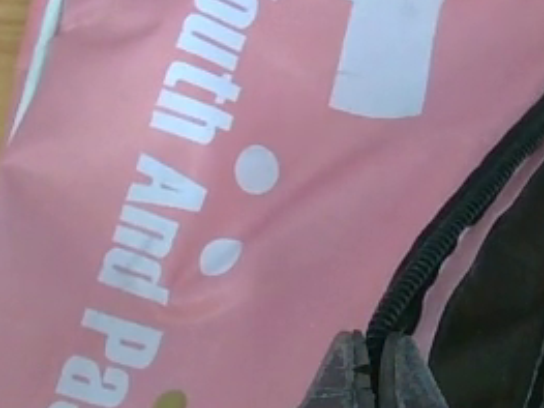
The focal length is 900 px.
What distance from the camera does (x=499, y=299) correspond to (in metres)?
0.218

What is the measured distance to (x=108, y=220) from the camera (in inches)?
10.54

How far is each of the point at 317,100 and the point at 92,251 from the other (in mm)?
79

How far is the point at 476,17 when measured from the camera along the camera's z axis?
0.267 metres

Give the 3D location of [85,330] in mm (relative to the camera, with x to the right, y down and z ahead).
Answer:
(-53, 37, 266)

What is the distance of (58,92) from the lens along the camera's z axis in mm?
273

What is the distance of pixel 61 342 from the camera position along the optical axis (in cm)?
26.7

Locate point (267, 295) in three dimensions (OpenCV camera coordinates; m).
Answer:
(-0.001, 0.027, 0.261)

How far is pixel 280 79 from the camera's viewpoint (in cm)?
26.9

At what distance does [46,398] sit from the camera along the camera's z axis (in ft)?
0.873

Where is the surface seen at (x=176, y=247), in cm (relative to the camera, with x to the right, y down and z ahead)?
(-2.7, 1.3, 26.6)

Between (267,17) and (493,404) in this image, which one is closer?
(493,404)

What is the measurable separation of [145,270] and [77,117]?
1.93 inches

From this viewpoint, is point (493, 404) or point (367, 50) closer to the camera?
point (493, 404)

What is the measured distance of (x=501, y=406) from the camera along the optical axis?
8.59 inches

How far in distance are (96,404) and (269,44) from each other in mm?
117

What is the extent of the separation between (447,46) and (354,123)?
3.7cm

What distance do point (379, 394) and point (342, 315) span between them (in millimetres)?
144

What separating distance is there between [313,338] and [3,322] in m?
0.091

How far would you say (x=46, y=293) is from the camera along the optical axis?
0.883ft
